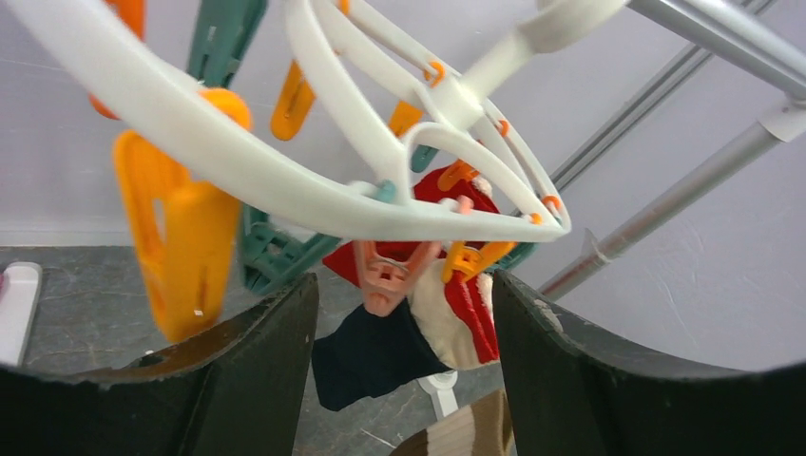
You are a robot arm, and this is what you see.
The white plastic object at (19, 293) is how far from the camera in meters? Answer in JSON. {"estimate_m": 0.435}
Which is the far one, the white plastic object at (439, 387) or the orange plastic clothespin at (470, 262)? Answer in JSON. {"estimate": "white plastic object"}
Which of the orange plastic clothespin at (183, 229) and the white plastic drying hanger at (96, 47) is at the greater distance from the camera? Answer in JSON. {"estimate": "orange plastic clothespin"}
